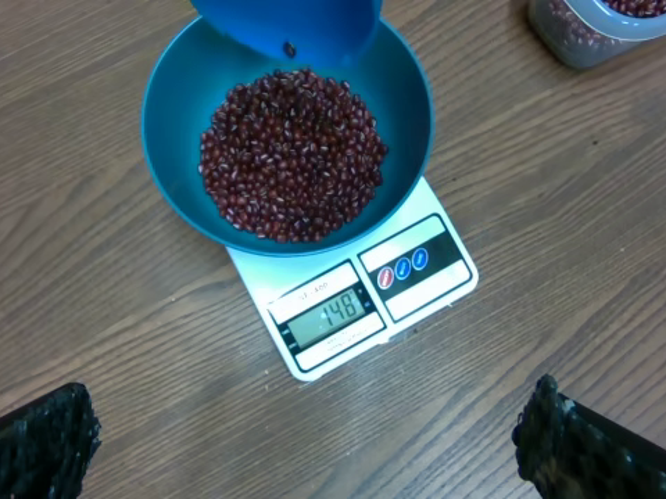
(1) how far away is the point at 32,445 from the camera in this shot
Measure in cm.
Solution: ~7.4 cm
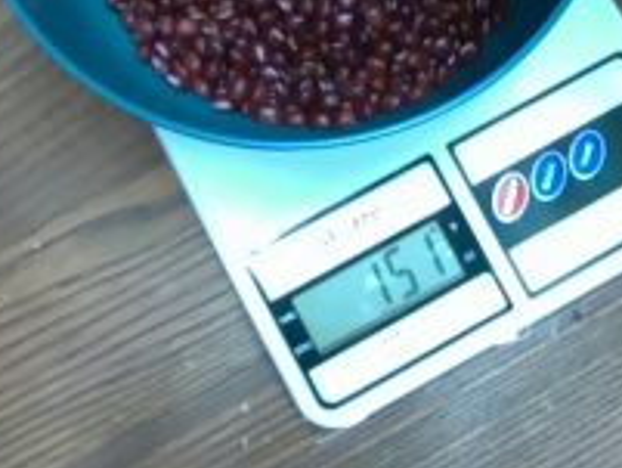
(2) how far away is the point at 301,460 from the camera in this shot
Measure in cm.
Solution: ~33.2 cm
